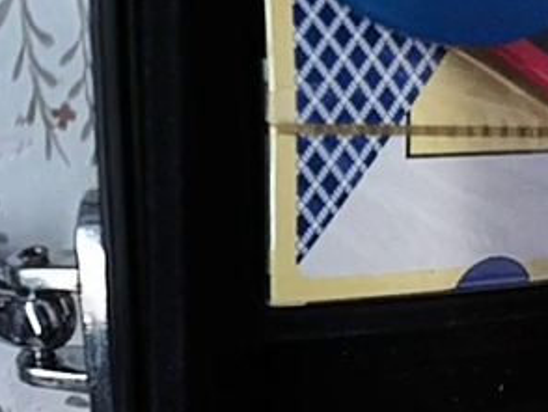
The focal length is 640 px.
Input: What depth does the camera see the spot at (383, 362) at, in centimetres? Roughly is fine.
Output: about 10 centimetres
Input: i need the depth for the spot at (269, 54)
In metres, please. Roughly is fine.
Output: about 0.07 metres
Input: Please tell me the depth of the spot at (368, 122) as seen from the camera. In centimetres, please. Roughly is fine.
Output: about 8 centimetres
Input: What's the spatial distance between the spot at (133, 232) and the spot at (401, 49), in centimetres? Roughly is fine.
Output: about 4 centimetres
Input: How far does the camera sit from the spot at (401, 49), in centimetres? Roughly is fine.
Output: about 7 centimetres
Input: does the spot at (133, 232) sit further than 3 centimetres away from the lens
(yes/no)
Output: yes
